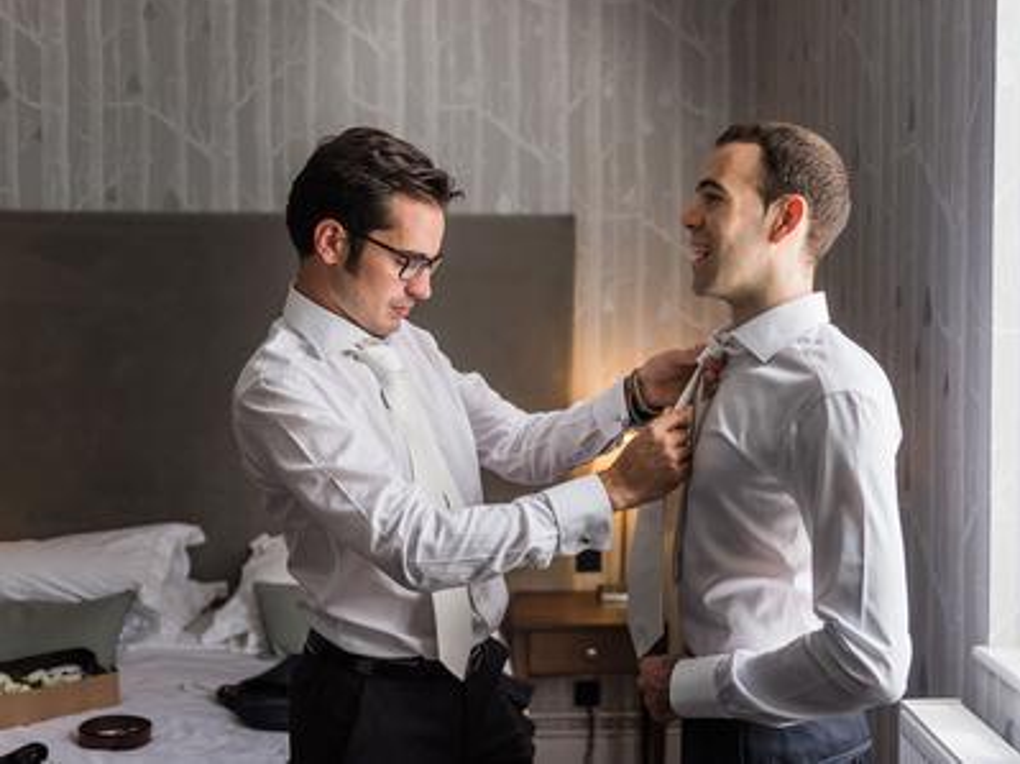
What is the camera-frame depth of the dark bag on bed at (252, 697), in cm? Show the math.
Edges: (215, 693), (291, 692)
Physical span across the view ≈ 16.7 cm
Span in pixels = √((291 − 215)² + (693 − 692)²) = 76 px
Focal length ≈ 1340 px
Depth = focal length × physical span ÷ span in pixels = 1340 × 16.7 ÷ 76 = 294.4 cm
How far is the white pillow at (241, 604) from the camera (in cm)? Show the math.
Edges: (282, 535), (223, 648)
Physical span across the view ≈ 34.1 cm
Span in pixels = √((282 − 223)² + (648 − 535)²) = 127 px
Depth = focal length × physical span ÷ span in pixels = 1340 × 34.1 ÷ 127 = 359.8 cm
